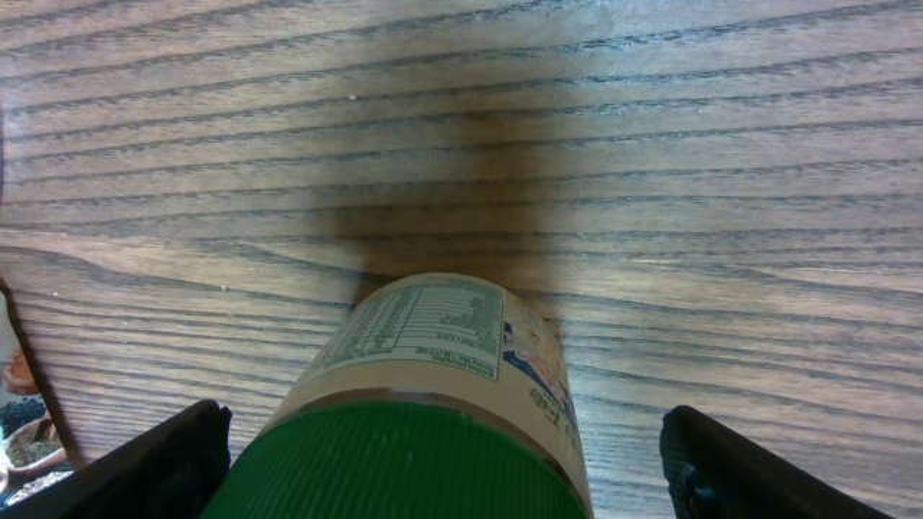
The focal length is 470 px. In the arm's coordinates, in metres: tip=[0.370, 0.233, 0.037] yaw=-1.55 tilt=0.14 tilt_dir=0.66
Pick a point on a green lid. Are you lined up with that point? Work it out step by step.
Green lid: at (364, 460)
Going straight down, the gripper lands at: (469, 331)
Offset right in the image ≈ -0.010 m
Offset up in the image ≈ 0.016 m (measured in the arm's xy plane; from this camera angle, the point appears below the landing spot)
Image right, in the arm's axes = (cos(yaw), sin(yaw)) = (cos(-1.55), sin(-1.55)) = (0.021, -1.000)
Image up, in the arm's axes = (-sin(yaw), cos(yaw)) = (1.000, 0.021)
Move = offset right × image right + offset up × image up = -0.010 × (0.021, -1.000) + 0.016 × (1.000, 0.021) = (0.016, 0.010) m
Target = tip + move = (0.370, 0.233) + (0.016, 0.010) = (0.386, 0.243) m
Distance to move = √(0.016² + 0.010²) = 0.019 m
Lined up (within 0.02 m)? 0.019 < 0.02, so yes
